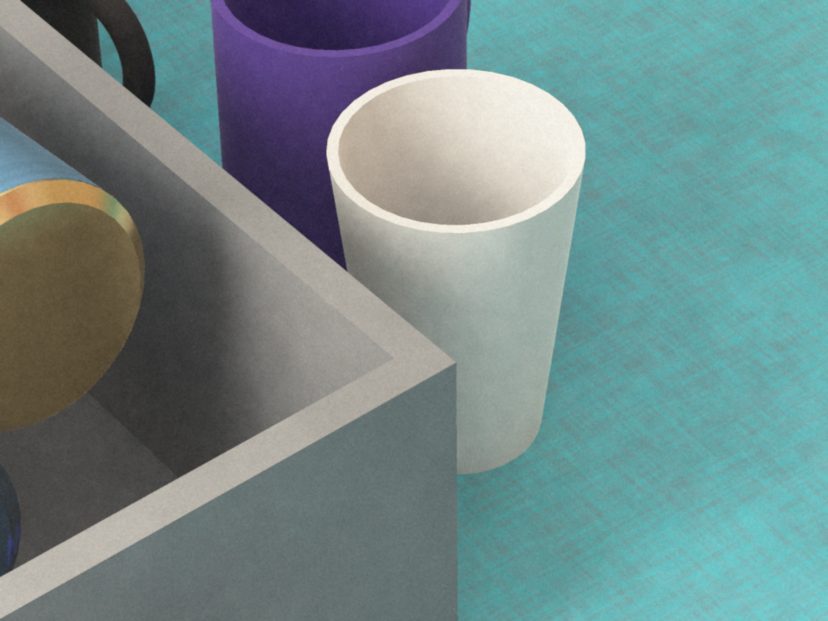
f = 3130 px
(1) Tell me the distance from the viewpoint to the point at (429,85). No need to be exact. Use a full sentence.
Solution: In camera coordinates, the point at (429,85) has a depth of 85 centimeters.
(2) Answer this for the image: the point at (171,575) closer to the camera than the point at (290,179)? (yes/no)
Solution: Yes
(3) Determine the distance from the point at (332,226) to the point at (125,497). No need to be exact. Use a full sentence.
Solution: The vector from the point at (332,226) to the point at (125,497) has a length of 10 centimeters.
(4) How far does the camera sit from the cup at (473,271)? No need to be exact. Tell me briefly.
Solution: The scene depth at the cup at (473,271) is 81 centimeters.
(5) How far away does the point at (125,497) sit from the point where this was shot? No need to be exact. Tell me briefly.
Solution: The depth of the point at (125,497) is 87 centimeters.
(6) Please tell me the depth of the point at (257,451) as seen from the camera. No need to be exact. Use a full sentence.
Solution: The distance between the lens and the point at (257,451) is 71 centimeters.
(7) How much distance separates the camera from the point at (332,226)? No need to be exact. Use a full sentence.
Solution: The picture puts the point at (332,226) at a depth of 89 centimeters.
